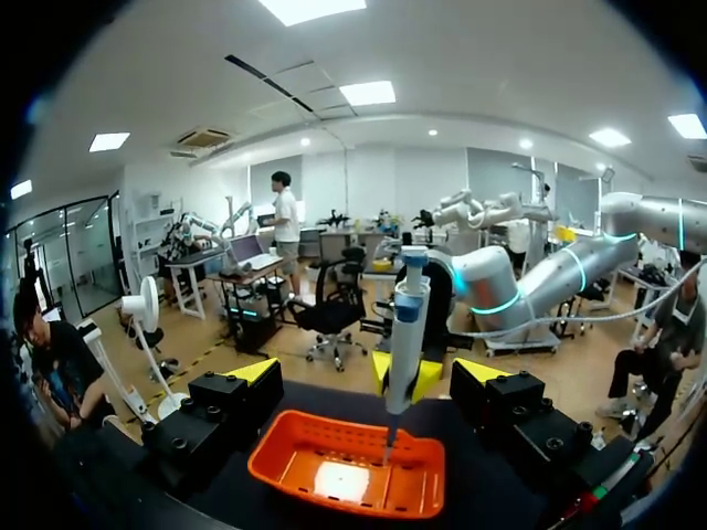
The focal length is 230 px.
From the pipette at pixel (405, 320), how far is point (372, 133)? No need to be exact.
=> 4.3 m
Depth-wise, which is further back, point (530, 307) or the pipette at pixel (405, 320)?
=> Point (530, 307)
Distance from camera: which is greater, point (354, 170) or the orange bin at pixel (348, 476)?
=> Point (354, 170)
